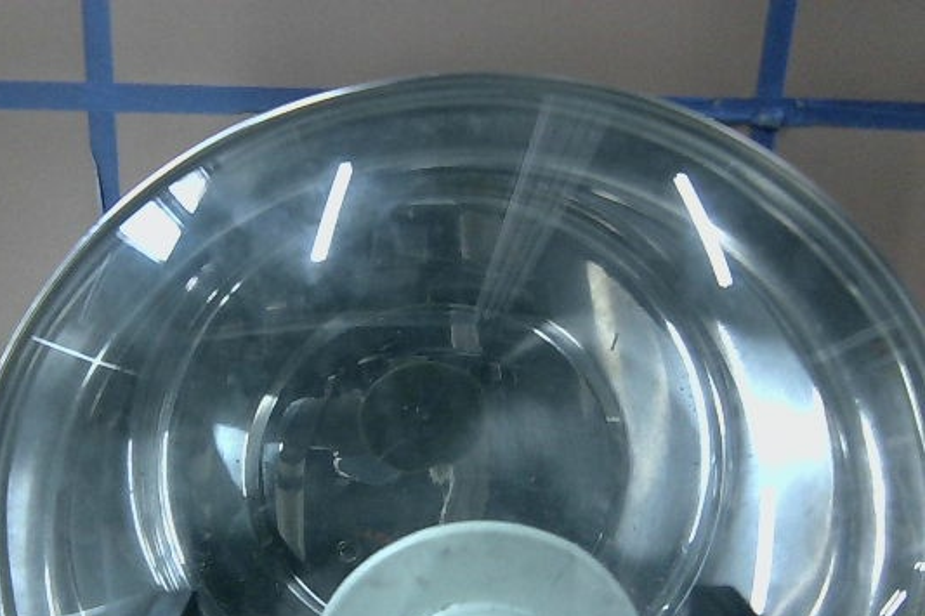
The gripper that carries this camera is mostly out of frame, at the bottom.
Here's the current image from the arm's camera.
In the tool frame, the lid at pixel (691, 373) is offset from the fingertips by 8 centimeters right, 3 centimeters up and 10 centimeters forward.
